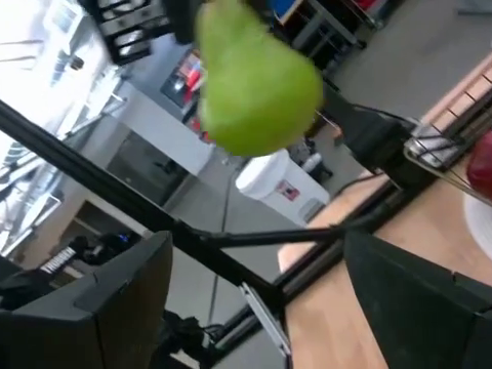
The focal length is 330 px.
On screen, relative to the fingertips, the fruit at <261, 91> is higher.
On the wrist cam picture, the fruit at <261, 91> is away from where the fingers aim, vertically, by 4 centimeters up.
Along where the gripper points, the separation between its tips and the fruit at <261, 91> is 7 centimeters.
